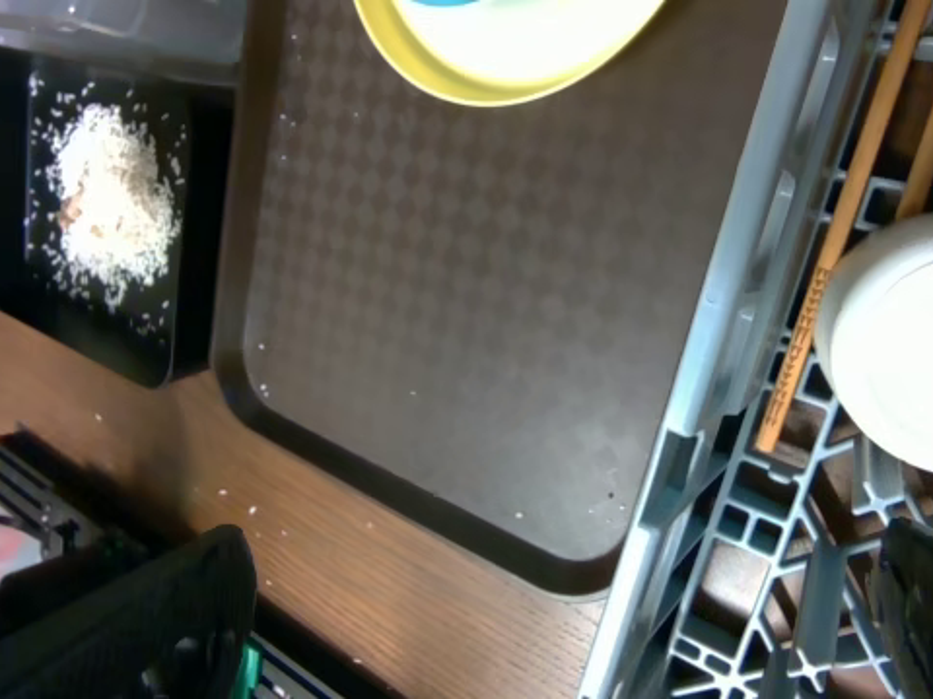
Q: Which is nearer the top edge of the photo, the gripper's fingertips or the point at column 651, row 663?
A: the gripper's fingertips
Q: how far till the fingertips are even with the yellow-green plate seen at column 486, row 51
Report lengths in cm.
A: 24.9 centimetres
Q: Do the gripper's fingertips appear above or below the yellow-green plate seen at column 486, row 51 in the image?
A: below
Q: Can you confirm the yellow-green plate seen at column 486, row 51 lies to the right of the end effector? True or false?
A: false
